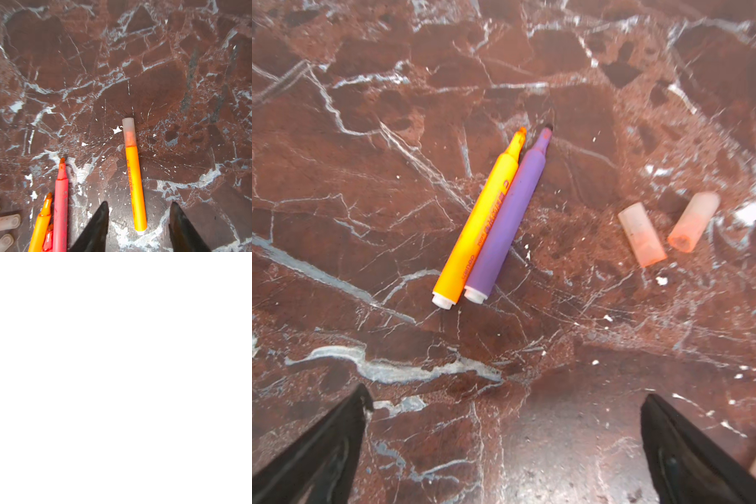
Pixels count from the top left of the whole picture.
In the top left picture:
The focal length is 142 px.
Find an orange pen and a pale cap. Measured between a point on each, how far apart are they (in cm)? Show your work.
Orange pen: pixel (135, 187), depth ≈ 17.4 cm
Pale cap: pixel (128, 130), depth ≈ 18.4 cm
Offset across the image ≈ 6.5 cm
Depth offset = 18.4 − 17.4 = 1.0 cm
Distance = √(offset across the image² + depth offset²) = √(6.5² + 1.0²) = 6.6 cm
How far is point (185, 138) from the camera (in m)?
0.189
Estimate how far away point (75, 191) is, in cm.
19.2
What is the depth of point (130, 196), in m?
0.186
